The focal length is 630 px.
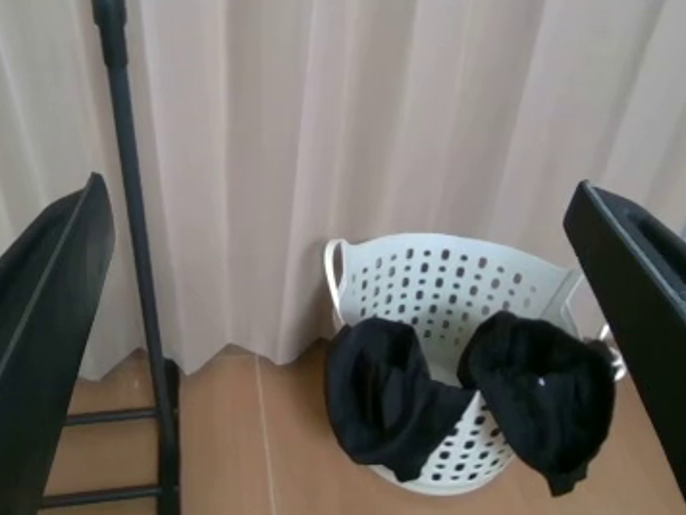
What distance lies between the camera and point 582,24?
37.51 inches

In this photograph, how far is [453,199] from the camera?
3.850 ft

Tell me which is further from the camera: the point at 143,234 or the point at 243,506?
the point at 243,506

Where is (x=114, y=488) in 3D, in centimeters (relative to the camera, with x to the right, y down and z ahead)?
(-40.5, 40.9, 108.9)

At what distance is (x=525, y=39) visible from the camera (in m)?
0.96

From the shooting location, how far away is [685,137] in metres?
1.14

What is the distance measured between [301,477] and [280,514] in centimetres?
8.0

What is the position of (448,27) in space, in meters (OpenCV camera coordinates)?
(0.153, -0.339, 0.922)

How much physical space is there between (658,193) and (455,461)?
64.0 cm

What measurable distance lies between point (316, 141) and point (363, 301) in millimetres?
354

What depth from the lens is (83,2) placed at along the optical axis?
0.83m

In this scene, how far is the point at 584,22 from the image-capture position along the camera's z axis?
951 mm

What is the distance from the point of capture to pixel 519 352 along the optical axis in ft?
3.19

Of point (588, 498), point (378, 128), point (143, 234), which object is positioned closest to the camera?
point (143, 234)

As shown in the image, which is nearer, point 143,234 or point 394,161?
point 143,234

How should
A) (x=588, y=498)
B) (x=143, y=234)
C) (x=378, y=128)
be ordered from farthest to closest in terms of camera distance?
(x=588, y=498) > (x=378, y=128) > (x=143, y=234)

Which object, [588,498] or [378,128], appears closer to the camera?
[378,128]

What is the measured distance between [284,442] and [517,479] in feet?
1.45

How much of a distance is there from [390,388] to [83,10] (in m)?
0.70

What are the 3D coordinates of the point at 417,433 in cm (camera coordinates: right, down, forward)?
(10.5, 25.3, 92.3)

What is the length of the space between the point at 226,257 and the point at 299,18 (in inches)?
19.84

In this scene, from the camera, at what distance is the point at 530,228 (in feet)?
4.03

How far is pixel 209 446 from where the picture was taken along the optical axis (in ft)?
3.87
